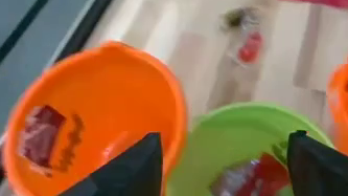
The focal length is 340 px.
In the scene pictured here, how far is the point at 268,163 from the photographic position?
358mm

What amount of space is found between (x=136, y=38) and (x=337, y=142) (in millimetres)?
328

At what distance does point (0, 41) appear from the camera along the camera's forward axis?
184.2 centimetres

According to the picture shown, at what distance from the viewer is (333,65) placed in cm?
43.6

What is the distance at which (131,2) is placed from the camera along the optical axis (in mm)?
566

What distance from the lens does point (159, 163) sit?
9.8 centimetres

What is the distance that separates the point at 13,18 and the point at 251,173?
6.245 feet

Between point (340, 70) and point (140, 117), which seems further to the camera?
point (140, 117)

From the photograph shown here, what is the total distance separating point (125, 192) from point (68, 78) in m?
0.308

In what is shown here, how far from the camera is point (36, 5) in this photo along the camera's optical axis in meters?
1.930

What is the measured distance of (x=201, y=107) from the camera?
0.445m

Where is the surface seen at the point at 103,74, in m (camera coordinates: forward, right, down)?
(0.367, -0.075, -0.026)

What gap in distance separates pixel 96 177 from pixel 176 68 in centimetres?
41.2

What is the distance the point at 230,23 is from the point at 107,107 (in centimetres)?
22.7

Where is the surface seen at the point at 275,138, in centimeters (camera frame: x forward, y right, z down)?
(34.0, 10.4, 4.1)

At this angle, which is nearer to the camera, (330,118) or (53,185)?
(53,185)

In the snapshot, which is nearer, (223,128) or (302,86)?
(223,128)

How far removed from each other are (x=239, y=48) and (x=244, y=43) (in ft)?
0.038

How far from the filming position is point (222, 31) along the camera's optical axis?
500 millimetres

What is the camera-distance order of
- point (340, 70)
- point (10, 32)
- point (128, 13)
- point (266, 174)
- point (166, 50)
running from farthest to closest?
1. point (10, 32)
2. point (128, 13)
3. point (166, 50)
4. point (266, 174)
5. point (340, 70)

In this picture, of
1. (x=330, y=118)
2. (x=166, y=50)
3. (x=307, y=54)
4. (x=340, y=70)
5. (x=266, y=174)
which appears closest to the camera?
(x=340, y=70)

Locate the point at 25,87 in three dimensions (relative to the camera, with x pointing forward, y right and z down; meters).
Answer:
(1.642, -0.700, -0.051)

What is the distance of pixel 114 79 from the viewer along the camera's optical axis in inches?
14.69
